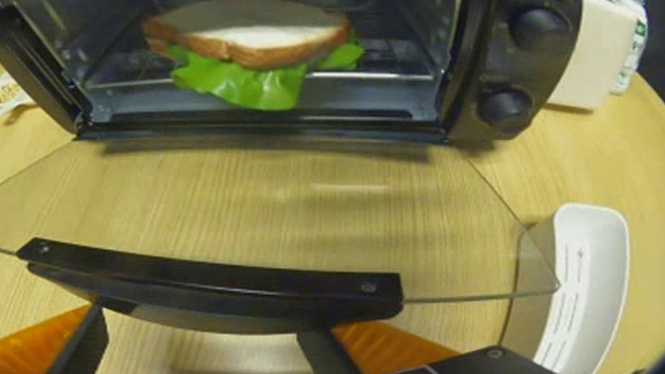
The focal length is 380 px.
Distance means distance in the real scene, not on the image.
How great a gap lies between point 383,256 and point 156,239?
0.152 metres

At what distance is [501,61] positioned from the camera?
191 mm

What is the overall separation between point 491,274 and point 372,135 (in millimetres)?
135

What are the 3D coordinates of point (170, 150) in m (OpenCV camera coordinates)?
(-0.127, -0.033, 0.276)

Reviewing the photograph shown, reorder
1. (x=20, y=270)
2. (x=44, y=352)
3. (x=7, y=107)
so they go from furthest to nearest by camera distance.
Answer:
1. (x=7, y=107)
2. (x=20, y=270)
3. (x=44, y=352)

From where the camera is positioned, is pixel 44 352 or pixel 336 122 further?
pixel 336 122

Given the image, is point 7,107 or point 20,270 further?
point 7,107

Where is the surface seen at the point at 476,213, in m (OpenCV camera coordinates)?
(0.100, 0.020, 0.243)

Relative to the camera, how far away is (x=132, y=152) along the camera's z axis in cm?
27.8

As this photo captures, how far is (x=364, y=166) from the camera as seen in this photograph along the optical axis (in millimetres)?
264

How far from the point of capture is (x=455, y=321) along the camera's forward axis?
0.665 feet

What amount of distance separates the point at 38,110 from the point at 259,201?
30.8 cm

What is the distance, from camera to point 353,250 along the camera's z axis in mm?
230

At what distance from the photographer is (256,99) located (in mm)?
245

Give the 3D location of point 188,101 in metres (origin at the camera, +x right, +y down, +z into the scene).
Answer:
(-0.113, -0.080, 0.280)

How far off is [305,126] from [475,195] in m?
0.134

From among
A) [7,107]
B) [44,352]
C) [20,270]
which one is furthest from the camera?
[7,107]

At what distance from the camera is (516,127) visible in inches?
9.25

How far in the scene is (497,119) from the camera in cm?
22.7

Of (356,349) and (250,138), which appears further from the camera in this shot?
(250,138)

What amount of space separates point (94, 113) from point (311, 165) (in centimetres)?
20.7

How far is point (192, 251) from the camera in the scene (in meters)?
0.229

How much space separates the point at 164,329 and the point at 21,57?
263 millimetres
